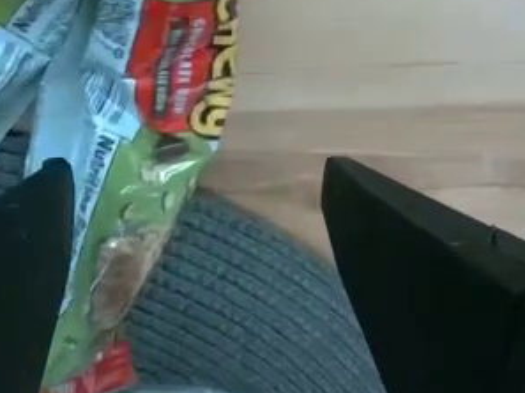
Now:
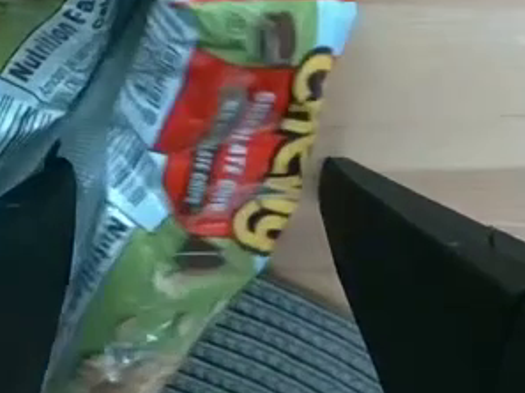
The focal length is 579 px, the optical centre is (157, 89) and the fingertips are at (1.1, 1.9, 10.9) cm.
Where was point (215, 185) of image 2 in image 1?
[173, 94]
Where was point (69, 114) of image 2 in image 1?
[54, 60]
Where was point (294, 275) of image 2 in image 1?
[232, 195]
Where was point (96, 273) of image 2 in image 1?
[97, 180]
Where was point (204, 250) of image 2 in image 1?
[172, 143]
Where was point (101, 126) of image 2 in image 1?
[74, 75]
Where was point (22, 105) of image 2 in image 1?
[21, 50]
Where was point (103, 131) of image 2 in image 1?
[77, 78]
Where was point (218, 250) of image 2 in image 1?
[182, 141]
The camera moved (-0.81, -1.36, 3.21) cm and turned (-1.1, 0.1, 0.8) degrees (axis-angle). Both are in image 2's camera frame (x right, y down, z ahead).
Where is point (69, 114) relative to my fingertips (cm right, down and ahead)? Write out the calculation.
In image 1: (54, 60)
Lens distortion: small
Corrected for the turn = (54, 60) rotated by (1.1, -0.1, -0.8) degrees = (52, 50)
Disparity in y = 50 - 114 = -64 px
Pixels from centre = 50 - 89 = -39 px
Depth = (focal length * move down - pixels from centre * move ahead) / disparity = (579 * (-1.36) - (-39) * 3.21) / (-64) = (-787.44 - (-125.19)) / (-64) = -662.25 / (-64) = 10.3 cm
Right of the camera = (x - centre x) * depth / focal length = (69 - 157) * 10.3 / 579 = -1.6 cm
Down from the camera = (y - centre y) * depth / focal length = (114 - 89) * 10.3 / 579 = 0.4 cm
Offset = (right, down, depth) - fingertips = (-1.6, 0.4, 10.3) - (1.1, 1.9, 10.9) = (-2.7, -1.5, -0.6) cm
Would closing now pinch that exact spot? maybe
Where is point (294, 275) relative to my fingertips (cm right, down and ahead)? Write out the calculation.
In image 1: (232, 195)
Lens distortion: small
Corrected for the turn = (232, 195) rotated by (1.1, -0.1, -0.8) degrees = (232, 182)
Disparity in y = 182 - 275 = -93 px
Pixels from centre = 182 - 89 = 93 px
Depth = (focal length * move down - pixels from centre * move ahead) / disparity = (579 * (-1.36) - 93 * 3.21) / (-93) = (-787.44 - 298.53) / (-93) = -1085.97 / (-93) = 11.7 cm
Right of the camera = (x - centre x) * depth / focal length = (294 - 157) * 11.7 / 579 = 2.8 cm
Down from the camera = (y - centre y) * depth / focal length = (275 - 89) * 11.7 / 579 = 3.8 cm
Offset = (right, down, depth) - fingertips = (2.8, 3.8, 11.7) - (1.1, 1.9, 10.9) = (1.7, 1.9, 0.8) cm
Would closing now pinch that exact spot? no
